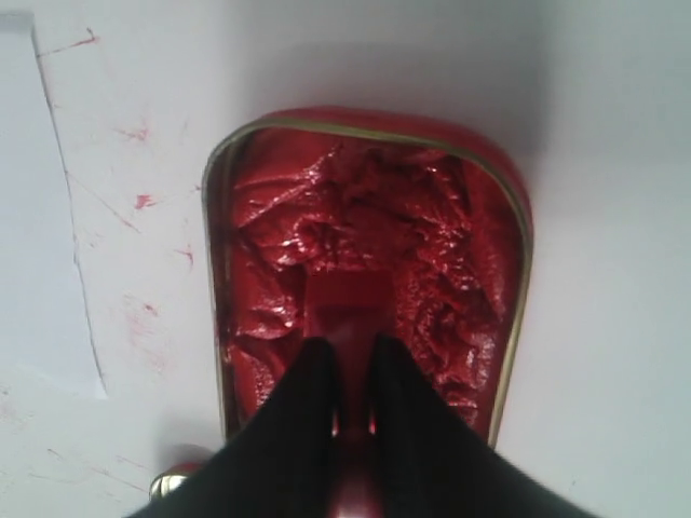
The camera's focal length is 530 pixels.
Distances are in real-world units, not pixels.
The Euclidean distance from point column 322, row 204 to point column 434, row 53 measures forty-five millimetres.
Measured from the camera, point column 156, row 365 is two hundred ten millimetres away.
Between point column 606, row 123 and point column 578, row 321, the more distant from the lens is point column 578, row 321.
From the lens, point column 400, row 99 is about one hundred thirty-two millimetres away.
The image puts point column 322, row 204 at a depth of one hundred thirty-four millimetres.
